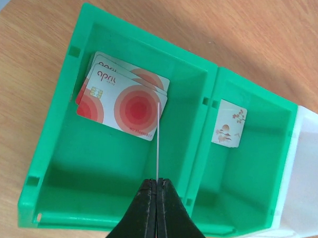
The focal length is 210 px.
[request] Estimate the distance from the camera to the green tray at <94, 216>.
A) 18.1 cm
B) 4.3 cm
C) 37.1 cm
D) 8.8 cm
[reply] A
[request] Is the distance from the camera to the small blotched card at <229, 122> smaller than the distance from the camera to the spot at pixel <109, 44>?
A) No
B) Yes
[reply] A
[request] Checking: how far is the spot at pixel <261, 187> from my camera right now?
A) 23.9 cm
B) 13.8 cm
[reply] A
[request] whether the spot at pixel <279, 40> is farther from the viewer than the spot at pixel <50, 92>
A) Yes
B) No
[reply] A
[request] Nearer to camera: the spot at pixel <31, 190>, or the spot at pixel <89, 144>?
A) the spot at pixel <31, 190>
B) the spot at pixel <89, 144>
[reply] A
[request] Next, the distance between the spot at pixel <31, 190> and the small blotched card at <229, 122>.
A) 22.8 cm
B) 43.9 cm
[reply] A
